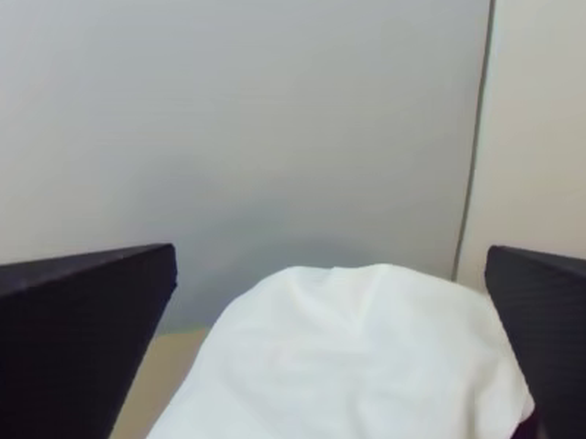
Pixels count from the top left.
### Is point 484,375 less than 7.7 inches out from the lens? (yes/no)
No

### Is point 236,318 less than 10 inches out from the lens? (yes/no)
No

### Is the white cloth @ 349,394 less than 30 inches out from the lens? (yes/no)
Yes

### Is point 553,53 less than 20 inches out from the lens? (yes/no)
No

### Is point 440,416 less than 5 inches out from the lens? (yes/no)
No

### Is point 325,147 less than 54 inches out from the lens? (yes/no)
Yes

